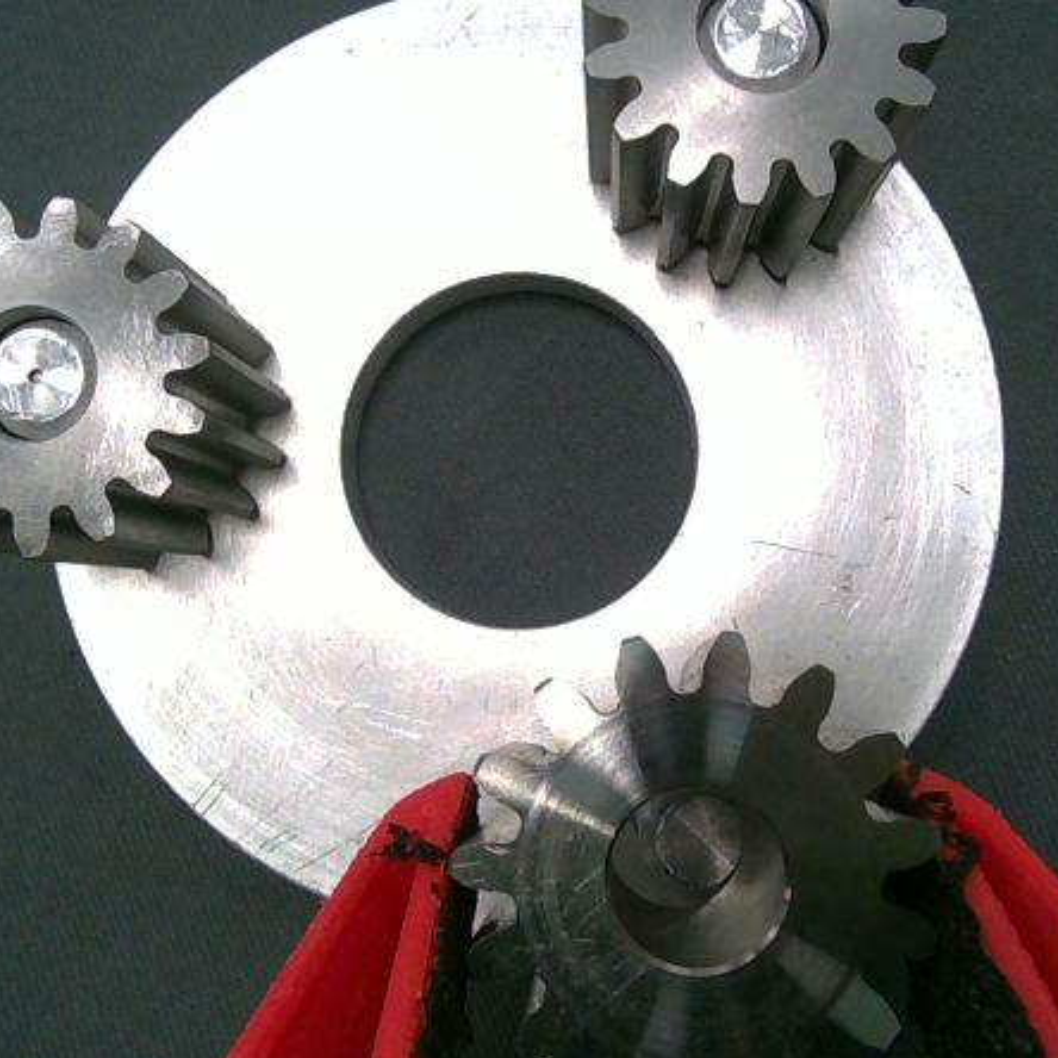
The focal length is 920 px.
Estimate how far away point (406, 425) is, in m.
0.141
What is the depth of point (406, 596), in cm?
13.4
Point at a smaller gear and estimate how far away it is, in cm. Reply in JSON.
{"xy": [79, 387], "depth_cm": 10.8}
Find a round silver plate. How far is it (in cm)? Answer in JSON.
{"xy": [408, 144], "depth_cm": 13.6}
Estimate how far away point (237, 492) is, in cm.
12.8
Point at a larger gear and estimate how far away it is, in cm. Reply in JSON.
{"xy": [694, 868], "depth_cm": 7.9}
